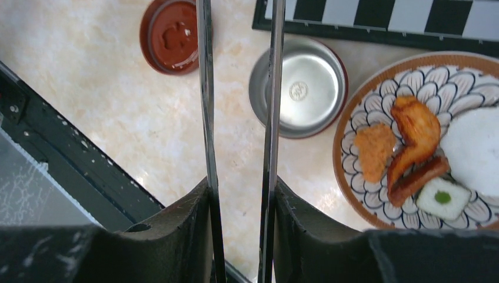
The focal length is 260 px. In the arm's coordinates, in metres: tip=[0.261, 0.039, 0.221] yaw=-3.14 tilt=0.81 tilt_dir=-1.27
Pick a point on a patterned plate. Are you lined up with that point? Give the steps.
Patterned plate: pixel (340, 160)
Going straight down, the gripper lands at: (290, 144)
Offset right in the image: about 0.064 m
Offset up in the image: about -0.013 m
Image right, in the arm's axes = (cos(yaw), sin(yaw)) = (cos(-3.14), sin(-3.14)) = (-1.000, -0.002)
Image up, in the arm's axes = (-sin(yaw), cos(yaw)) = (0.002, -1.000)
Move = offset right * image right + offset up * image up = 0.064 * (-1.000, -0.002) + (-0.013) * (0.002, -1.000) = (-0.064, 0.013) m
New position = tip + move = (0.261, 0.039) + (-0.064, 0.013) = (0.197, 0.052) m
Length of the move = sqrt((-0.064)^2 + 0.013^2) = 0.065 m
Lined up (within 0.02 m)? 0.065 >= 0.02, so no
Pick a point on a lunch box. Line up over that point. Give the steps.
Lunch box: pixel (306, 88)
Going straight down, the gripper lands at: (290, 144)
Offset right in the image: about 0.021 m
Offset up in the image: about 0.074 m
Image right, in the arm's axes = (cos(yaw), sin(yaw)) = (cos(-3.14), sin(-3.14)) = (-1.000, -0.002)
Image up, in the arm's axes = (-sin(yaw), cos(yaw)) = (0.002, -1.000)
Move = offset right * image right + offset up * image up = 0.021 * (-1.000, -0.002) + 0.074 * (0.002, -1.000) = (-0.021, -0.074) m
New position = tip + move = (0.261, 0.039) + (-0.021, -0.074) = (0.240, -0.035) m
Length of the move = sqrt((-0.021)^2 + (-0.074)^2) = 0.077 m
Already lined up (within 0.02 m)? 0.077 >= 0.02, so no
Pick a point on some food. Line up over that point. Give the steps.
Food: pixel (414, 132)
Going straight down, the gripper lands at: (290, 144)
Offset right in the image: about 0.140 m
Offset up in the image: about 0.021 m
Image right, in the arm's axes = (cos(yaw), sin(yaw)) = (cos(-3.14), sin(-3.14)) = (-1.000, -0.002)
Image up, in the arm's axes = (-sin(yaw), cos(yaw)) = (0.002, -1.000)
Move = offset right * image right + offset up * image up = 0.140 * (-1.000, -0.002) + 0.021 * (0.002, -1.000) = (-0.140, -0.021) m
New position = tip + move = (0.261, 0.039) + (-0.140, -0.021) = (0.121, 0.018) m
Length of the move = sqrt((-0.140)^2 + (-0.021)^2) = 0.142 m
Already lined up (within 0.02 m)? 0.142 >= 0.02, so no
